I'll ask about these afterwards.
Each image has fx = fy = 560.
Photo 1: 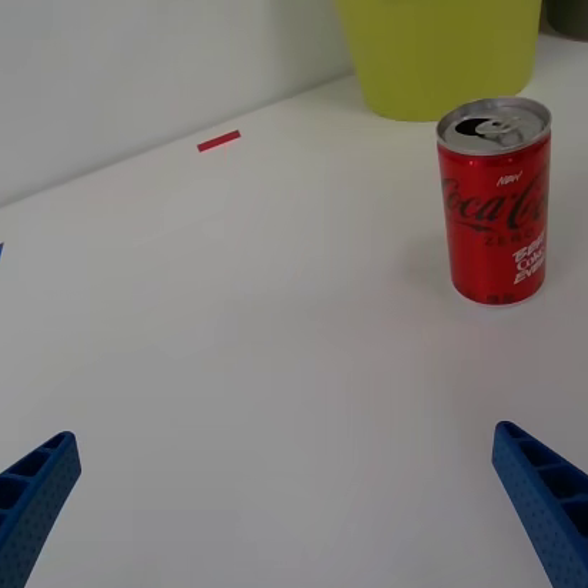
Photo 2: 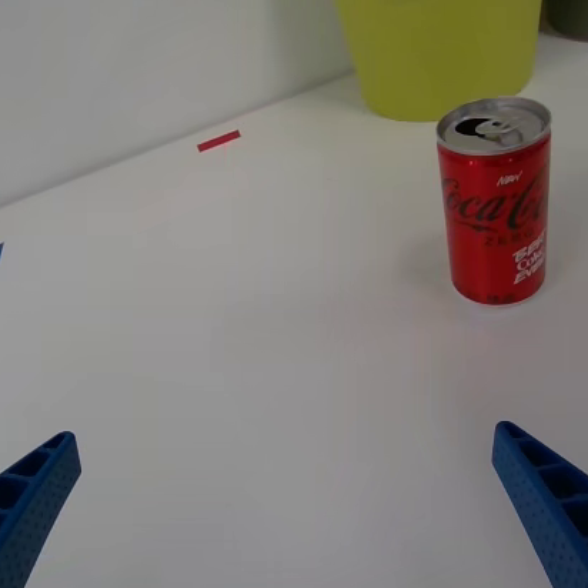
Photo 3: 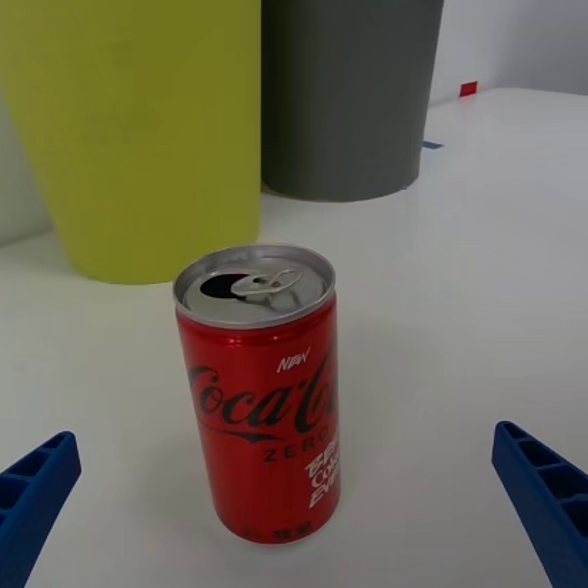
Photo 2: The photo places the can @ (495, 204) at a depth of 26.6cm.
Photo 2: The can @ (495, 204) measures 4.9cm across.
